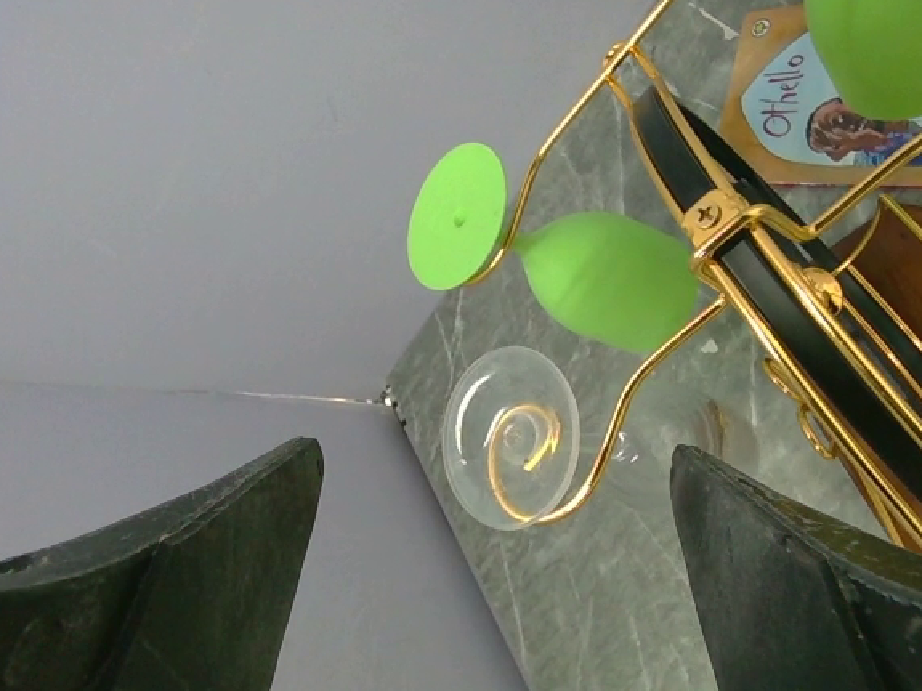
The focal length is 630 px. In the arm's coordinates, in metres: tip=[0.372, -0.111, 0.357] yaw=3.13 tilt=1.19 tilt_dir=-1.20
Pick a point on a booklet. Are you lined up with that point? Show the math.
Booklet: at (788, 124)
Where the gripper would land if lowered vertically: (879, 476)
Gap right in the picture: about -0.034 m
Gap up in the picture: about 0.251 m
Picture right, in the arm's axes = (cos(yaw), sin(yaw)) = (cos(3.13), sin(3.13)) = (-1.000, 0.012)
Picture up, in the arm's axes = (-sin(yaw), cos(yaw)) = (-0.012, -1.000)
Move = gap right * picture right + gap up * picture up = -0.034 * (-1.000, 0.012) + 0.251 * (-0.012, -1.000) = (0.031, -0.251) m
Goal = tip + move = (0.372, -0.111) + (0.031, -0.251) = (0.403, -0.362) m
Distance to move = sqrt(0.031^2 + (-0.251)^2) = 0.253 m
Lined up (within 0.02 m)? 0.253 >= 0.02, so no
